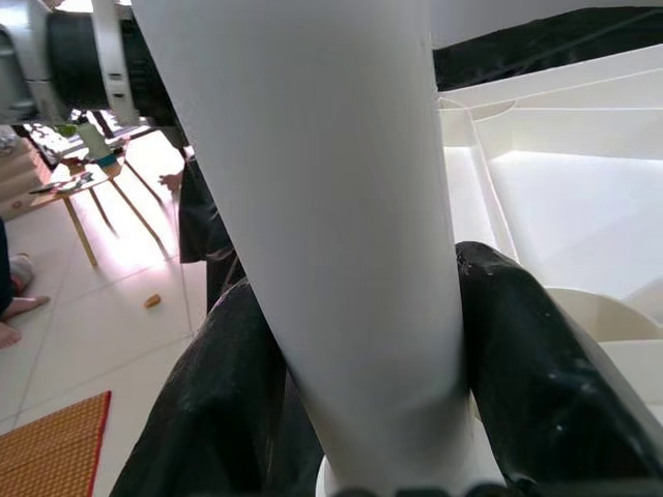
Relative to the camera, point (369,321) sits at a depth of 6.1cm.
Of point (419,420) and point (76,51), the camera is closer to point (419,420).
distance from point (325,146) to point (419,420) is roughly 4.9cm
Relative to the camera, point (440,290) sits at a depth of 6.3cm.
In this image, the depth of point (431,294) is roughly 6.2cm.
Point (325,146) sits 5.3cm from the camera.
Point (484,294) lies at roughly 6.8cm from the camera.
